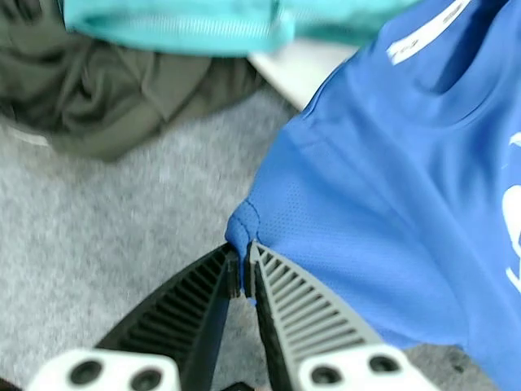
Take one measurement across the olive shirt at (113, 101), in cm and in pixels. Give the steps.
Physical size ≈ 7.5 cm
Edges: (96, 158), (130, 49)
Size in pixels = √((130 - 96)² + (158 - 49)²) = 114 px
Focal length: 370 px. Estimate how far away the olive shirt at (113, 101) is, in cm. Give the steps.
Depth = focal length · physical size / size in pixels = 370 · 7.5 / 114 = 24.3 cm
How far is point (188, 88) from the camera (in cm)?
24.3
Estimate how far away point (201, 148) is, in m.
0.250
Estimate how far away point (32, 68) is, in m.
0.244
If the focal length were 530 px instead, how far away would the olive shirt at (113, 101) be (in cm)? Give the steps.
Depth = focal length · physical size / size in pixels = 530 · 7.5 / 114 = 34.9 cm
